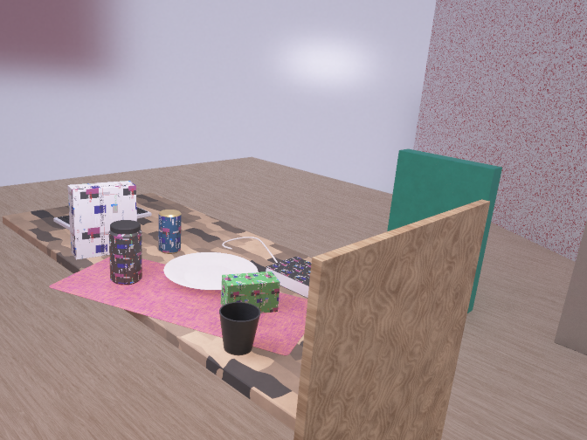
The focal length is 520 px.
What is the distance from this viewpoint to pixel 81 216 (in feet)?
4.627

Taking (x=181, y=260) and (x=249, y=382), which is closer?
(x=249, y=382)

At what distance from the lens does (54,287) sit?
4.147ft

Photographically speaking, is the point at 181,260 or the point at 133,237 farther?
the point at 181,260

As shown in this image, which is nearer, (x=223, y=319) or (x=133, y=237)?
(x=223, y=319)

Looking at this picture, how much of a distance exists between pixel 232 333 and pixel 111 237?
1.486ft

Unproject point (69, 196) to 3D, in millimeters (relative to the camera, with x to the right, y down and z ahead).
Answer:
(-625, -64, 1419)

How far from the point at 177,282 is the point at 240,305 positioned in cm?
28.3

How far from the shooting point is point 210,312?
121.7 centimetres

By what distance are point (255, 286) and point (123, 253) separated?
13.85 inches

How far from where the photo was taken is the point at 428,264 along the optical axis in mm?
1056

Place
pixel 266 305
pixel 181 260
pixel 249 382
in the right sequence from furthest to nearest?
pixel 181 260
pixel 266 305
pixel 249 382

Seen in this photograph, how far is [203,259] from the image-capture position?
1.485 m

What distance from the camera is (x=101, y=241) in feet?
4.806

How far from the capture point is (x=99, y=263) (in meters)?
1.427

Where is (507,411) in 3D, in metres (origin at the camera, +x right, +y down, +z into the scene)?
(0.971, 0.872, 2.391)

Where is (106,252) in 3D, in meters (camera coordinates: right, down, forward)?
(-0.545, 0.096, 1.482)

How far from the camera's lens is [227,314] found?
1083 mm

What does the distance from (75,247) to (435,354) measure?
39.02 inches

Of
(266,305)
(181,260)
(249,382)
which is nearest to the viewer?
(249,382)

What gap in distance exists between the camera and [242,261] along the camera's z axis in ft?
4.855

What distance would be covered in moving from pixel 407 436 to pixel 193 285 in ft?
2.069

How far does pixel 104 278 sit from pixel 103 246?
0.545 feet
